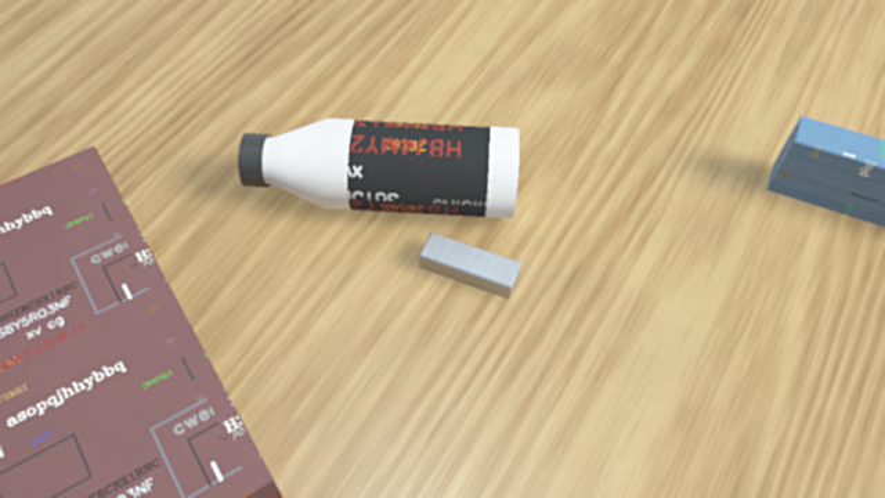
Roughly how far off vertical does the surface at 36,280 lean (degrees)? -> around 90°
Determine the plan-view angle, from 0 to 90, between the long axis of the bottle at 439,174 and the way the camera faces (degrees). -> around 88°
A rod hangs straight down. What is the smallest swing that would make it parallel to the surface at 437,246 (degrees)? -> around 90°
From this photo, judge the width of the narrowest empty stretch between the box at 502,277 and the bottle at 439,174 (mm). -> around 11 mm
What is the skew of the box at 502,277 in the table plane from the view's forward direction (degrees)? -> around 69°
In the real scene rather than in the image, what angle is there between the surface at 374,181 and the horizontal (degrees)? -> around 59°
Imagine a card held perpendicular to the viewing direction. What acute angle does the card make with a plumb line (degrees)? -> around 56°
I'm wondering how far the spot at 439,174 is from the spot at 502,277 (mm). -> around 63 mm
